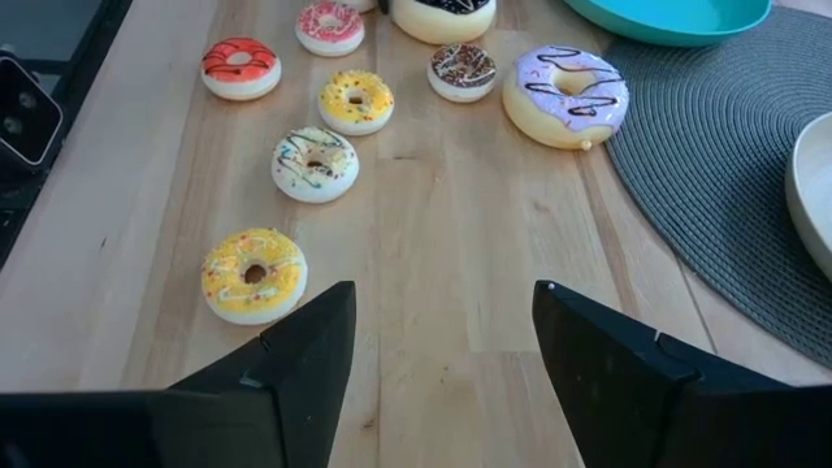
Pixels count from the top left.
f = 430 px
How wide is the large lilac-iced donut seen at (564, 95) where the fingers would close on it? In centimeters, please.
About 7.9 centimeters, judging by the image.
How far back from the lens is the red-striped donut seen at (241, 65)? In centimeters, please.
That's 27.0 centimeters.
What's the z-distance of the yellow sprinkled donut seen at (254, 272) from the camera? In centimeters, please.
Depth: 21.0 centimeters.
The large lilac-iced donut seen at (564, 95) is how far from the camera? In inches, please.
I'd say 10.8 inches.
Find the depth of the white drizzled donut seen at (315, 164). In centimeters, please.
About 23.9 centimeters from the camera.
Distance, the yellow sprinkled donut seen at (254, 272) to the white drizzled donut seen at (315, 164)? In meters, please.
Looks like 0.069 meters.
